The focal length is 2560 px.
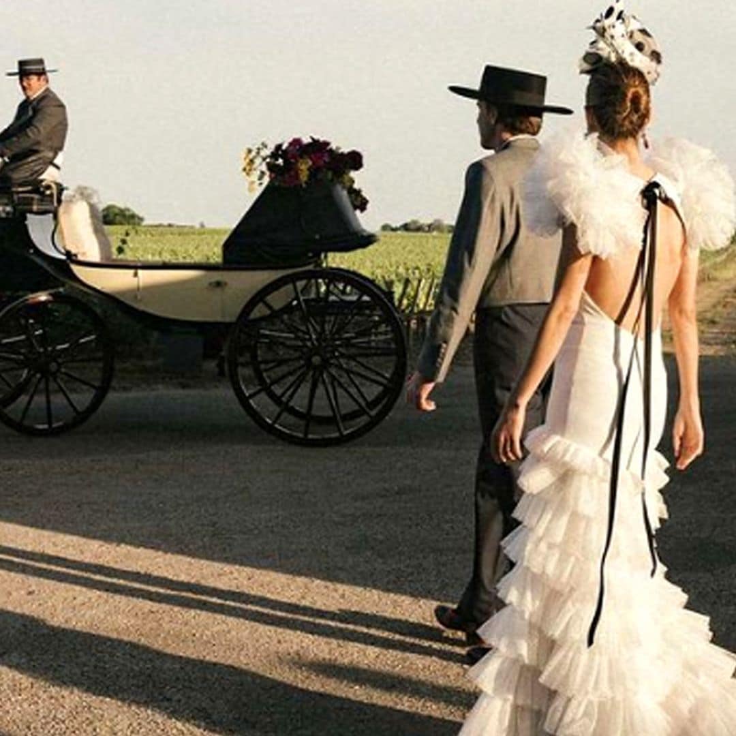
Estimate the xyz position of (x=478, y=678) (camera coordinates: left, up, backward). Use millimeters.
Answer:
(-297, -833, -6882)

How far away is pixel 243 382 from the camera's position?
2052 cm

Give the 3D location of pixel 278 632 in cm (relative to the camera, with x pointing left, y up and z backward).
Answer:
(33, -98, -945)

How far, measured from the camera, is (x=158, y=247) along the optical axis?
4219 centimetres

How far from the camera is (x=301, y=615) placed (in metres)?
9.80

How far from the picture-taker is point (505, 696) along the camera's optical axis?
6.85 meters

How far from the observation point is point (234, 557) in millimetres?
11238

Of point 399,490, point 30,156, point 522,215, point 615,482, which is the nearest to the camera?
point 615,482

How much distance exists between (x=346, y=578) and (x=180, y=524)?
181 cm

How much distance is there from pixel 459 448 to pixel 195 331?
5.96 ft

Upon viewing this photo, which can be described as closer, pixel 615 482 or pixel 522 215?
pixel 615 482

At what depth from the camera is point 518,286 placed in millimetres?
8791

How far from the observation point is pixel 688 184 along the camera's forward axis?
681 centimetres

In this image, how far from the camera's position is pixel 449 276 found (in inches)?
335

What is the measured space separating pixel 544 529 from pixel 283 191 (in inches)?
372

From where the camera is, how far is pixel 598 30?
6711mm

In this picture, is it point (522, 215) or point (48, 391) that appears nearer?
point (522, 215)

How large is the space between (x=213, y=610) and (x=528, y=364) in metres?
3.61

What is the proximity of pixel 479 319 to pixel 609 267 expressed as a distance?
248 cm

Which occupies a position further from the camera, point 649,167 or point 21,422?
point 21,422

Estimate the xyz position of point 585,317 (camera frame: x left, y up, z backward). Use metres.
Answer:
(-0.56, 0.13, -6.61)

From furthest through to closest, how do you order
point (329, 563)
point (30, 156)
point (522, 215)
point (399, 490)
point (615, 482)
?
point (30, 156)
point (399, 490)
point (329, 563)
point (522, 215)
point (615, 482)

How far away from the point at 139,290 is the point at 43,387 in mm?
2679
